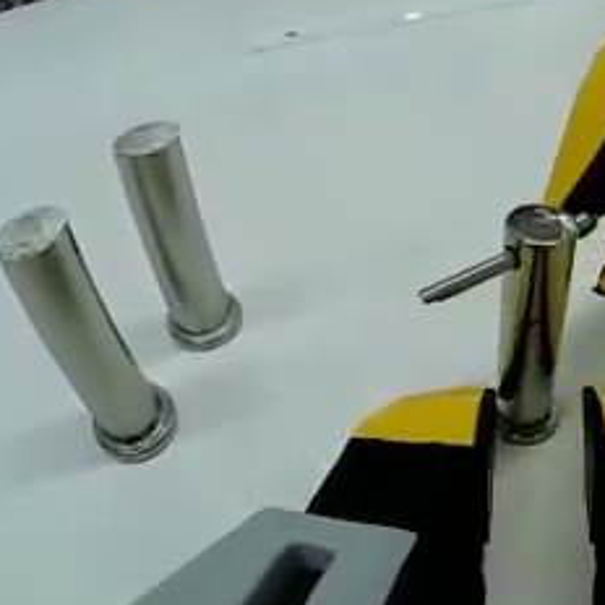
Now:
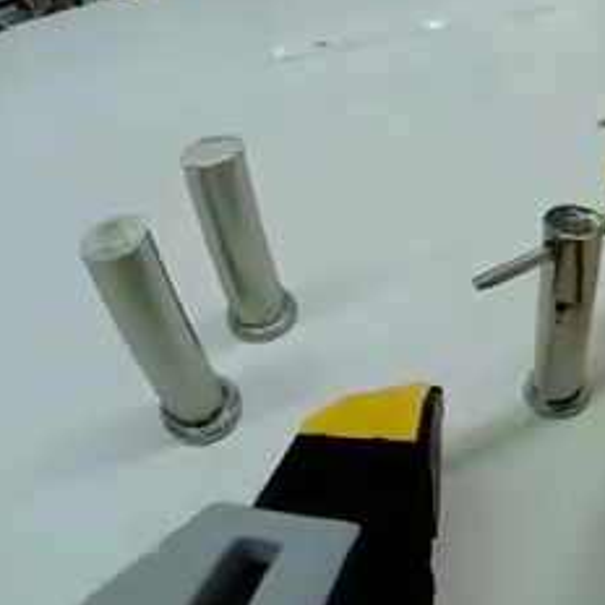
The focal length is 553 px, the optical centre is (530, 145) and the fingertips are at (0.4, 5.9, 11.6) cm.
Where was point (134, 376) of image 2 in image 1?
[60, 386]
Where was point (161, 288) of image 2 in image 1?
[83, 289]
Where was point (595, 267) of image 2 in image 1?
[565, 276]
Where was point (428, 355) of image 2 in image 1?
[381, 367]
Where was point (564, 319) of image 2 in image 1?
[530, 335]
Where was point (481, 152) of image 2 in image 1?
[446, 148]
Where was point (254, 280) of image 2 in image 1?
[194, 282]
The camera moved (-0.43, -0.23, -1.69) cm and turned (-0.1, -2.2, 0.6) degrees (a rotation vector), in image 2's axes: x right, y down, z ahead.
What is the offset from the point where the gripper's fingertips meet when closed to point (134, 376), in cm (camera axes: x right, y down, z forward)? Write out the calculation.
Match in image 1: (60, 386)
Lens distortion: too large to triangulate
Estimated depth ≈ 13.2 cm
Right of the camera ≈ -12.8 cm
Down from the camera ≈ 7.5 cm
From the fingertips = (right, down, depth) - fingertips = (-12.8, 7.5, 13.2) - (0.4, 5.9, 11.6) = (-13.2, 1.6, 1.6) cm
Between the fingers? no
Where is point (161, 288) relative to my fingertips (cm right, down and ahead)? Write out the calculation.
Match in image 1: (83, 289)
Lens distortion: too large to triangulate
Estimated depth ≈ 10.8 cm
Right of the camera ≈ -8.9 cm
Down from the camera ≈ 3.5 cm
From the fingertips = (right, down, depth) - fingertips = (-8.9, 3.5, 10.8) - (0.4, 5.9, 11.6) = (-9.3, -2.4, -0.8) cm
Between the fingers? no
